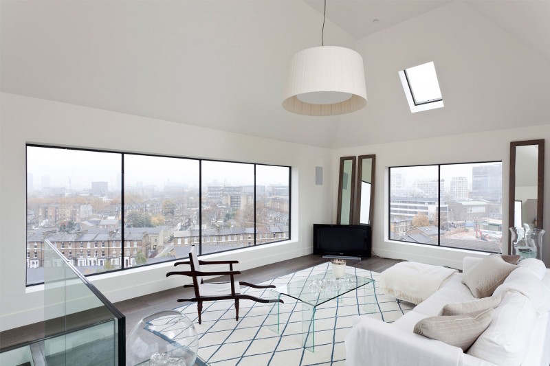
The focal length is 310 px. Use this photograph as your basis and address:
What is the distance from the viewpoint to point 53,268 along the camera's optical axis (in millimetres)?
2750

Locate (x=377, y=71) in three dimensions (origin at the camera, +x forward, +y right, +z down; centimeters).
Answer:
(581, 195, -212)

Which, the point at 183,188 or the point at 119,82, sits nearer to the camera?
the point at 119,82

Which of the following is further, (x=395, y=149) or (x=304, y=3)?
(x=395, y=149)

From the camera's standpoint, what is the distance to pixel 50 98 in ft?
12.2

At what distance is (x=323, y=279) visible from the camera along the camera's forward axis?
3.86 metres

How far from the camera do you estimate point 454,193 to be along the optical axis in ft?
20.5

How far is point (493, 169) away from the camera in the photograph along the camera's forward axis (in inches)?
226

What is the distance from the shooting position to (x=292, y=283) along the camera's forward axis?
151 inches

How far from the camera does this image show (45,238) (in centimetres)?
387

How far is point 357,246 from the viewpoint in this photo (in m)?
6.92

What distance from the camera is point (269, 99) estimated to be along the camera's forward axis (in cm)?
556

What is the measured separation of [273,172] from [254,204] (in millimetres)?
926

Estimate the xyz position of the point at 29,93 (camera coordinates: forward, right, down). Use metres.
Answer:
(3.57, -2.86, -1.05)

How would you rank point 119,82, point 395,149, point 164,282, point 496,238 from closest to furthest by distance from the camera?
point 119,82
point 164,282
point 496,238
point 395,149

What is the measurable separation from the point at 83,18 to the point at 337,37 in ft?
12.5

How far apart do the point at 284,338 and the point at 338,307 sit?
3.77 ft

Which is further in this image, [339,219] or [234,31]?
[339,219]

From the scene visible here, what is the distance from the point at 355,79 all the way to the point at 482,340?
1892 millimetres

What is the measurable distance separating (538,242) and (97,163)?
269 inches

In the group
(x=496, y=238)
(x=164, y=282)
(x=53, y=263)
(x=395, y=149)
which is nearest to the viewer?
(x=53, y=263)

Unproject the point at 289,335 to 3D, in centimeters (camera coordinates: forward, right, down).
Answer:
(335, 15, 167)

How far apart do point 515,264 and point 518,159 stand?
2.70 meters
